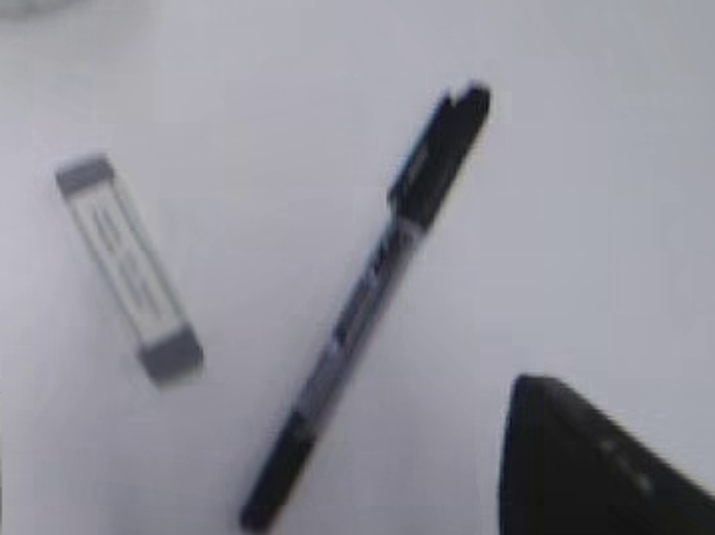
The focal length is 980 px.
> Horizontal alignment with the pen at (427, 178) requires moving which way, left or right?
right
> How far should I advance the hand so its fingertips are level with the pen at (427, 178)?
145mm
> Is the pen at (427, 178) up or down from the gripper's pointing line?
down
